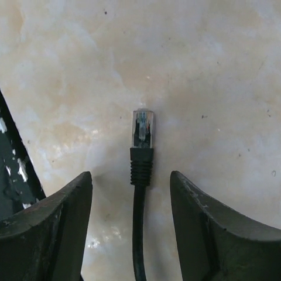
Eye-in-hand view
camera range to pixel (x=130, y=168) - 0.15 metres
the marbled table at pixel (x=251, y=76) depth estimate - 0.14 metres
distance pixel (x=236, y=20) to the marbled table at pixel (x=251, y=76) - 0.03 metres
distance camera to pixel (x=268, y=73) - 0.14 metres
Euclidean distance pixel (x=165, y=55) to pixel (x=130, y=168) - 0.07 metres
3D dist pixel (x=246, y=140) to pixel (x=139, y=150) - 0.06 metres
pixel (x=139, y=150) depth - 0.14 metres
